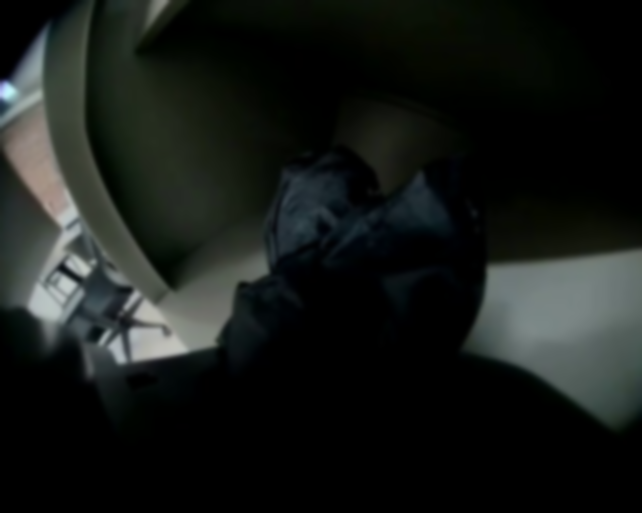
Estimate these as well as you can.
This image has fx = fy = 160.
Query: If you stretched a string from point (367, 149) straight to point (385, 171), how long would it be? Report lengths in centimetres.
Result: 5.8
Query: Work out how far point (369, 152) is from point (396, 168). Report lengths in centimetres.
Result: 6.4
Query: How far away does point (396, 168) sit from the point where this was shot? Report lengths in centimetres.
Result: 28.3
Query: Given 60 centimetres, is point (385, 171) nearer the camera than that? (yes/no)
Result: Yes.
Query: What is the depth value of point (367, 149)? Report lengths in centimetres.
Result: 28.9
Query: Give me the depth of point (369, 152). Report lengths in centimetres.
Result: 28.9
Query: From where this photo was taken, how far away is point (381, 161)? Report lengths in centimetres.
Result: 29.0
